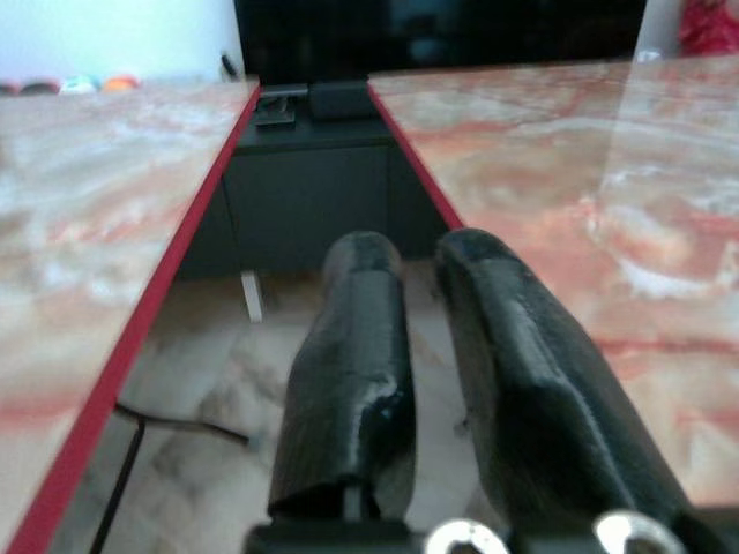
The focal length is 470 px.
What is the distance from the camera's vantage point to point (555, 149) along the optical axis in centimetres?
45.9

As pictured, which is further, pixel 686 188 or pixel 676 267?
pixel 686 188

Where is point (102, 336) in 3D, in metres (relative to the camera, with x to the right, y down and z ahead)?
(-0.129, 0.029, 0.222)

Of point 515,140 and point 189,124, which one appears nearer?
point 515,140

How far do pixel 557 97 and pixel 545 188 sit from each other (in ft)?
1.25

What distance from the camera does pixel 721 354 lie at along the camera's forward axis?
0.20 meters

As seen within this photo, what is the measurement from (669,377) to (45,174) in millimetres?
526

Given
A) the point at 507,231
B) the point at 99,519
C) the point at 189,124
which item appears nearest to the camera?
the point at 507,231

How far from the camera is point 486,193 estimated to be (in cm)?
36.8

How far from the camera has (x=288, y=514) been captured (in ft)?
0.22

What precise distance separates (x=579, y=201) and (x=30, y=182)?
0.48m

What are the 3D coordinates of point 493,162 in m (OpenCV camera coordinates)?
(0.117, -0.106, 0.433)

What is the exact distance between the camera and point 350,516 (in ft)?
0.20

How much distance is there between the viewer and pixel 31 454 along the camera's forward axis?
16.4 centimetres

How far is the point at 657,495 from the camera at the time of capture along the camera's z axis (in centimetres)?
6.0

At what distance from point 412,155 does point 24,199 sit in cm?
35.8

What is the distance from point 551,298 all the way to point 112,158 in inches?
20.50

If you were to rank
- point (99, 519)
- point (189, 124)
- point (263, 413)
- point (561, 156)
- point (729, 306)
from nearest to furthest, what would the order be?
point (729, 306)
point (561, 156)
point (189, 124)
point (99, 519)
point (263, 413)

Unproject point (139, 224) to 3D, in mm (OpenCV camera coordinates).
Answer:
(-165, -37, 330)

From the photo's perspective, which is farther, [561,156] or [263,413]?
[263,413]

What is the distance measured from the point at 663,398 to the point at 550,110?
1.687 ft

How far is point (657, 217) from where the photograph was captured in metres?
0.32

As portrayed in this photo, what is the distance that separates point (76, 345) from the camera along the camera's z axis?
217 mm
